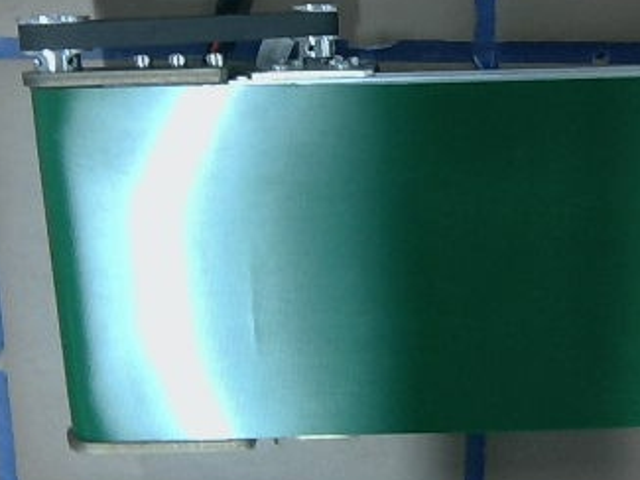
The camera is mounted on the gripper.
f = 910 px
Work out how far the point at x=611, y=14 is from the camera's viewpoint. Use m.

~0.40 m

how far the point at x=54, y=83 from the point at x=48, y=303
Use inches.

~6 in

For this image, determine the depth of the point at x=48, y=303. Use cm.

~46 cm

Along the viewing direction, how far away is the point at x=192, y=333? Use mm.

~384 mm

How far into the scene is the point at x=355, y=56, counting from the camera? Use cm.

~42 cm

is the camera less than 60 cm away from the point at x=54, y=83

Yes

